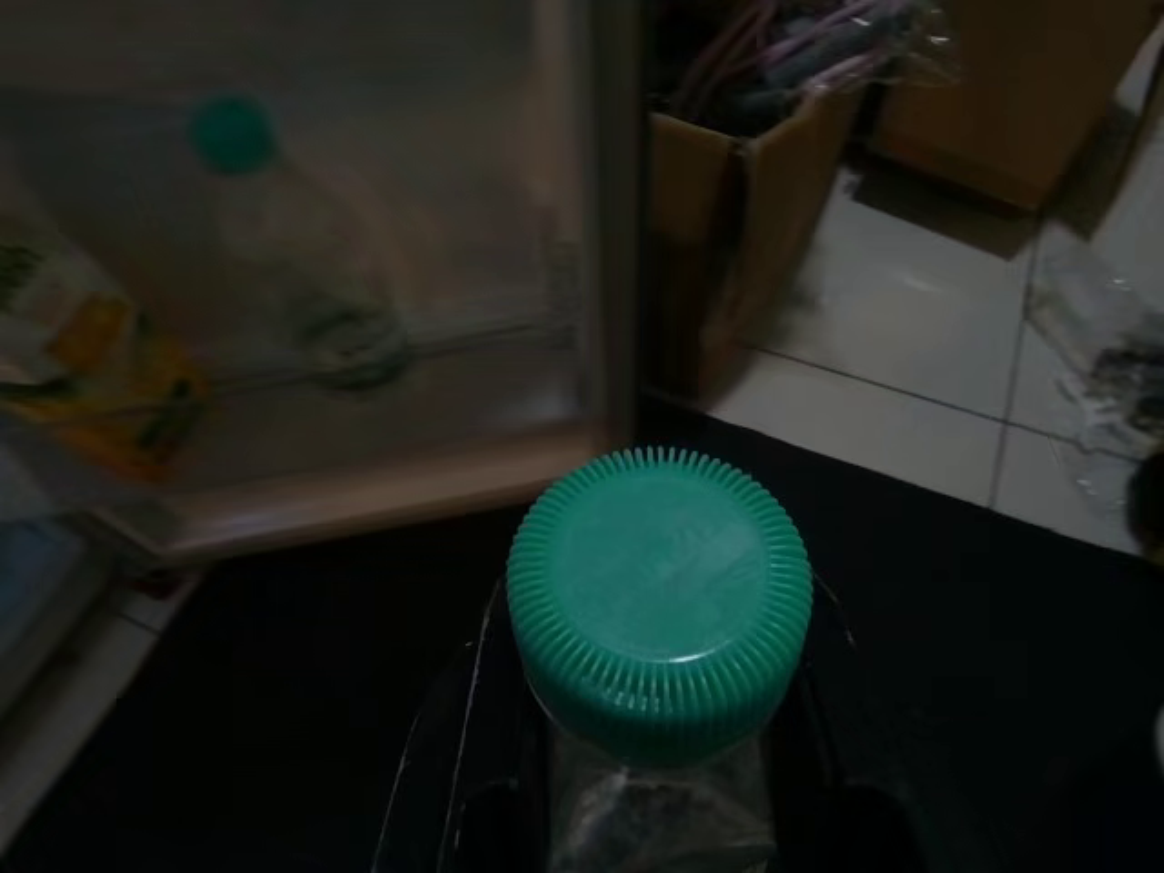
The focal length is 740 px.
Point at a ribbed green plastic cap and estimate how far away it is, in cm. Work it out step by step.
Pixel: (661, 577)
Edge pixels: (659, 450), (659, 764)
Size in pixels = 764 − 450 = 314 px
True size ≈ 3.2 cm
Depth = focal length × true size / size in pixels = 740 × 3.2 / 314 = 7.5 cm
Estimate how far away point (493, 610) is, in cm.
8.2
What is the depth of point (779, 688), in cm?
7.0
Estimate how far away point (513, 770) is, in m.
0.066
